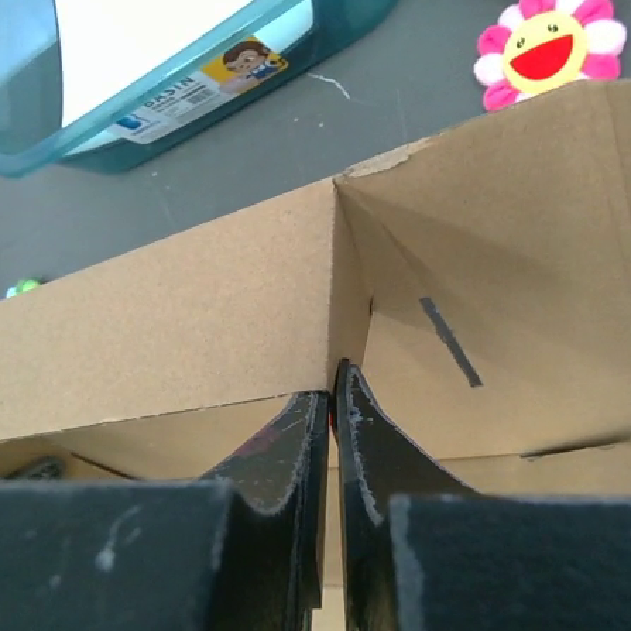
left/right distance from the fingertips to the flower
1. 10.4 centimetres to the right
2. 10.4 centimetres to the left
1
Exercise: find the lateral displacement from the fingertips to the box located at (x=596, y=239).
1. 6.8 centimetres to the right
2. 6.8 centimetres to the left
1
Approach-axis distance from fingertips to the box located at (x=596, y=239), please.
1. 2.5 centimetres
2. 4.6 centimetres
1
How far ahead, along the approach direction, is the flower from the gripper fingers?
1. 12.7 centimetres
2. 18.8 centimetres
2
